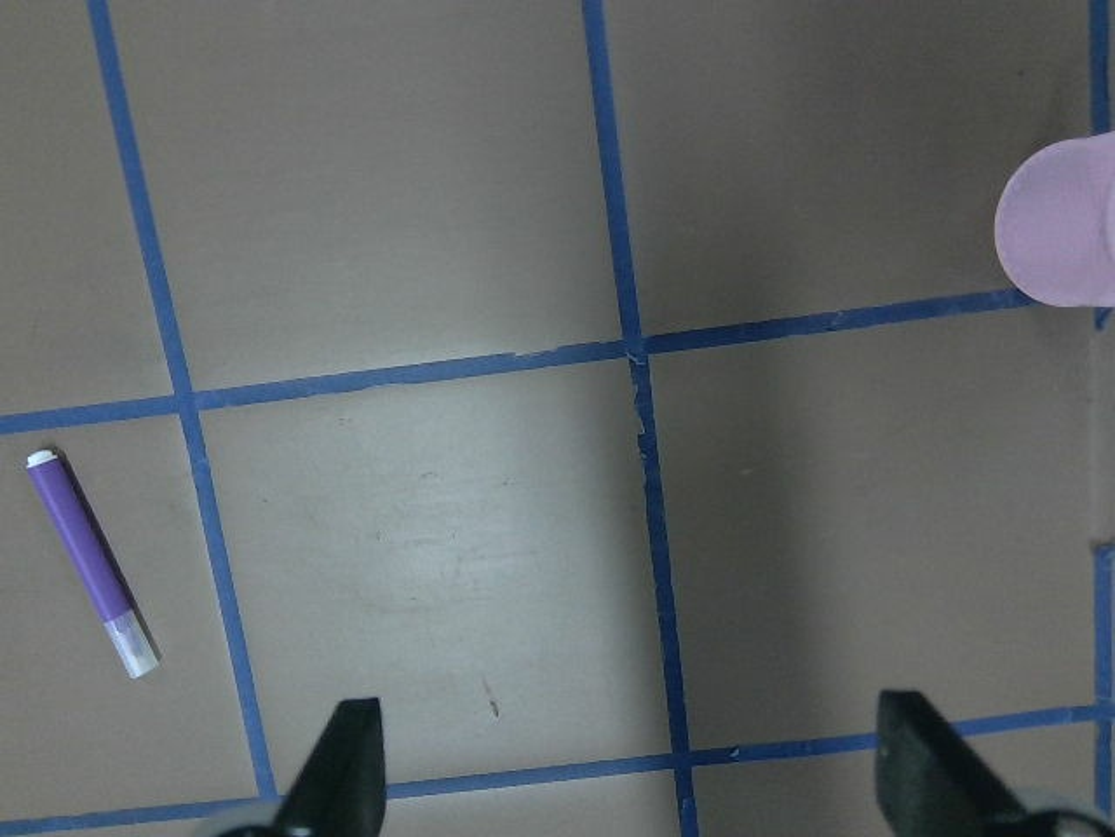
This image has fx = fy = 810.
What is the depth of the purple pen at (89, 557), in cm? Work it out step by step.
Actual span ~ 13.4 cm
Endpoints: (37, 451), (146, 672)
Span in the image = sqrt((146 - 37)**2 + (672 - 451)**2) = 246 px
Distance from the camera = focal length * actual span / span in the image = 810 * 13.4 / 246 = 44.1 cm
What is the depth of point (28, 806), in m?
0.475
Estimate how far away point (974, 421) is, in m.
0.428
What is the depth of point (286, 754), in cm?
46.7
